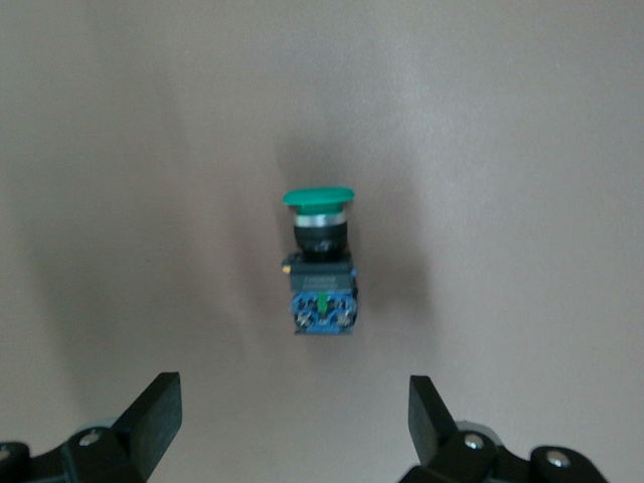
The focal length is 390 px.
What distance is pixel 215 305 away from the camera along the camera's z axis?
0.245 metres

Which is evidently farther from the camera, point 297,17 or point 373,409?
point 373,409

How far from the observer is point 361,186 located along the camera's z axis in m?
0.223

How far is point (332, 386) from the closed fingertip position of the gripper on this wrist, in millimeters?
88

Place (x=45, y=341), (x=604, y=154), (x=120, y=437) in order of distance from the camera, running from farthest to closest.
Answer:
(x=45, y=341) > (x=604, y=154) > (x=120, y=437)

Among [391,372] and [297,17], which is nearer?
[297,17]

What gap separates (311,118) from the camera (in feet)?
0.720

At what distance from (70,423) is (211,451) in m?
0.104

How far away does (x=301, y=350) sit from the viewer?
24.3 cm

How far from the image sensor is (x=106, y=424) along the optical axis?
263 millimetres

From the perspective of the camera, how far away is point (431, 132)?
21.3 centimetres

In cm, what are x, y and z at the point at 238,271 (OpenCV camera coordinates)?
(-5.3, 1.7, 23.9)

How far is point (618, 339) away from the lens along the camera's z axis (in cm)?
22.0

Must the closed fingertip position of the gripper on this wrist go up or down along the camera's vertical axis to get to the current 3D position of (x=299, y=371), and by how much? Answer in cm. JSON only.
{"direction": "down", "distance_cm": 2.1}

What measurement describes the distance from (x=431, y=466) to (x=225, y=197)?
0.598ft

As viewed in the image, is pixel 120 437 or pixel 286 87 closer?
pixel 120 437

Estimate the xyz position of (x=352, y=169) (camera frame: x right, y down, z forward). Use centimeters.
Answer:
(1.6, -4.2, 22.2)

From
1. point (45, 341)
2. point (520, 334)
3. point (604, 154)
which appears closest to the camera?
point (604, 154)

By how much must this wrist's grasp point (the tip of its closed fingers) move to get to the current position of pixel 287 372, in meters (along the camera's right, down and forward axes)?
(-0.013, 0.022, 0.082)

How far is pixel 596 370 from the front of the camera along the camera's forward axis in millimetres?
224

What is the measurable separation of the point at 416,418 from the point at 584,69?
0.193 m

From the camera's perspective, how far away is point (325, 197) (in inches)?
7.65

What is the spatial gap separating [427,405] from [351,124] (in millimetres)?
152

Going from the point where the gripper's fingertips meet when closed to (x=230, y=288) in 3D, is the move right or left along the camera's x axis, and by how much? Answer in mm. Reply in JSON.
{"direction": "left", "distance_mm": 47}

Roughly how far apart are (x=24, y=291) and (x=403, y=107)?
271mm

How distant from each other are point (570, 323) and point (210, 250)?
0.215 metres

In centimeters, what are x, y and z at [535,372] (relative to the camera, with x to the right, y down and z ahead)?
(12.5, 7.7, 22.8)
